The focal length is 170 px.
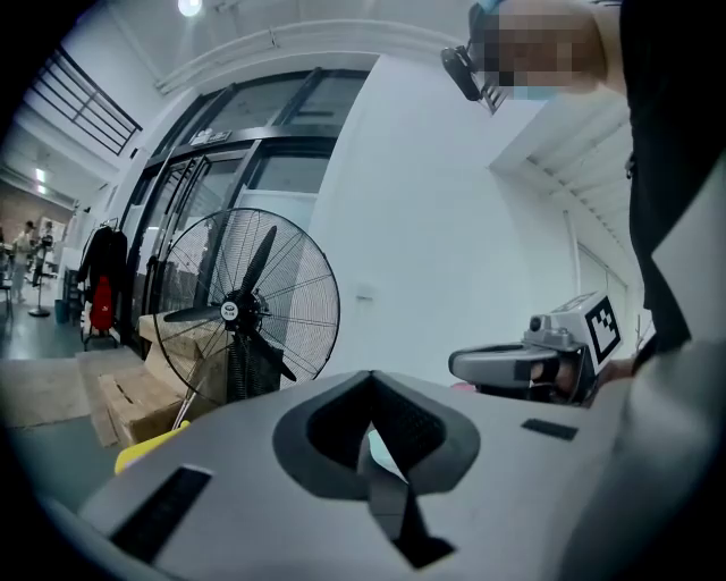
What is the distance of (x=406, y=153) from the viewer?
98.9cm

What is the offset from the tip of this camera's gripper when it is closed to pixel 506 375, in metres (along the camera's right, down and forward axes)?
(0.116, 0.023, 0.007)

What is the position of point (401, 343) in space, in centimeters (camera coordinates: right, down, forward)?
(18.6, 29.4, 89.2)

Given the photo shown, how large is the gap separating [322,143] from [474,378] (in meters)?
1.898

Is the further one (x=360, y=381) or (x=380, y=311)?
(x=380, y=311)

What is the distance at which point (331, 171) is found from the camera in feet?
3.098

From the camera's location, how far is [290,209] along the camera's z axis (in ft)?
4.206

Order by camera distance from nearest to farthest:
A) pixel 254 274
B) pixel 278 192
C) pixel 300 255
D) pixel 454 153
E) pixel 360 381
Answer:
1. pixel 360 381
2. pixel 254 274
3. pixel 300 255
4. pixel 454 153
5. pixel 278 192

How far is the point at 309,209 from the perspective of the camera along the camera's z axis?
4.239ft

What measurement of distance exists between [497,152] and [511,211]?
0.474 metres

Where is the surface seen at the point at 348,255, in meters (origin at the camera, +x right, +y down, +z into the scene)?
(-0.097, -0.181, 0.917)

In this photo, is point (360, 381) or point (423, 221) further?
point (423, 221)

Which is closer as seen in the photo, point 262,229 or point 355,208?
point 262,229

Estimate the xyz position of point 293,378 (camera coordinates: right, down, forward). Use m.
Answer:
(-0.284, 0.347, 0.589)

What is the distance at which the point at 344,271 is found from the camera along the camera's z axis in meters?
0.909

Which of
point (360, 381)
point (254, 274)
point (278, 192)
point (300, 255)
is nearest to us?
point (360, 381)

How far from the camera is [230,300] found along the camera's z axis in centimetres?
50.7

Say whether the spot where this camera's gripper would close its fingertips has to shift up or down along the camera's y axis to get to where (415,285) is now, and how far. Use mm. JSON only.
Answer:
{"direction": "up", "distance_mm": 73}

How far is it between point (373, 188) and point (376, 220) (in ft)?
0.719

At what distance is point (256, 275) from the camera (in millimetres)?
576

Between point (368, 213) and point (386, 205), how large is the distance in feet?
0.399

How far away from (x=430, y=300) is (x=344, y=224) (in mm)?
646

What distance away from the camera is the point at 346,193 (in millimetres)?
943

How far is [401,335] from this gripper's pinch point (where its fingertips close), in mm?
830

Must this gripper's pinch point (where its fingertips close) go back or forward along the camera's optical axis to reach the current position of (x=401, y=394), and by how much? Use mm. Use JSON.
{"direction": "back", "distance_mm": 34}

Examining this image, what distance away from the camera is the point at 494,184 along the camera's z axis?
1011 millimetres

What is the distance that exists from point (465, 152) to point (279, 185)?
162.1cm
